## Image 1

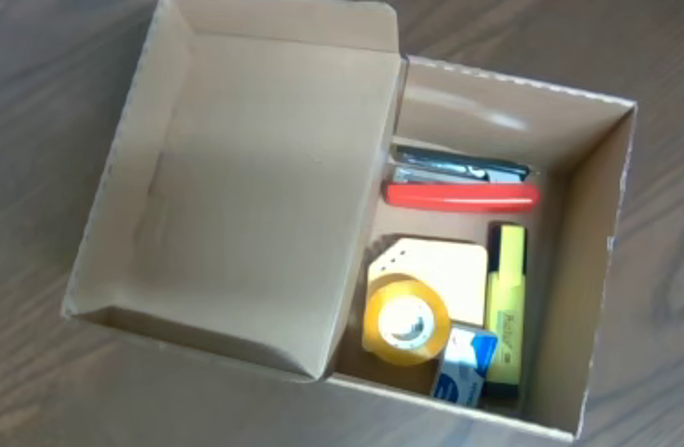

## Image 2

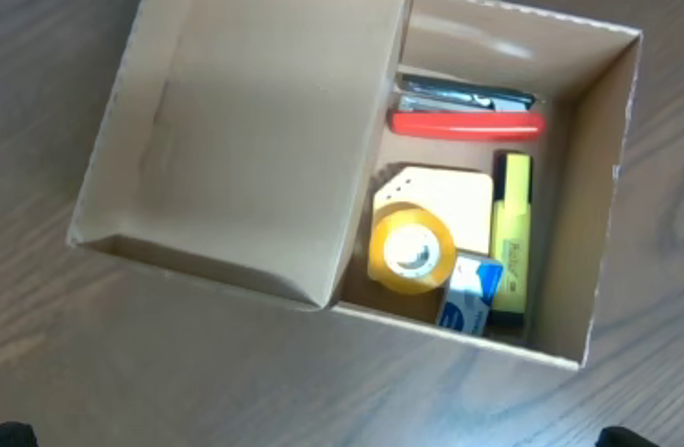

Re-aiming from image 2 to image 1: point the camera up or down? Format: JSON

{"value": "up"}

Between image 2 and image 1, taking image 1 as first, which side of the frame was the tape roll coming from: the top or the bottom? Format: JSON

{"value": "the bottom"}

